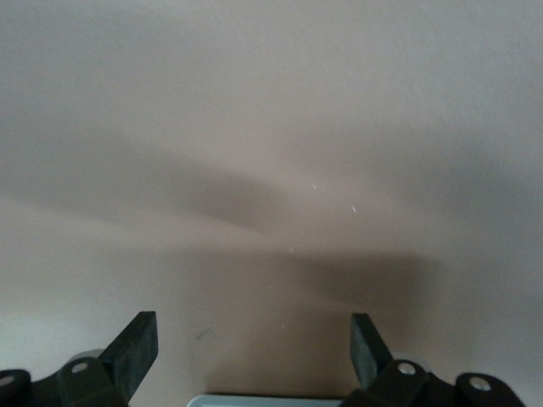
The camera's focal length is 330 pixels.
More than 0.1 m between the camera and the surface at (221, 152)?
Yes
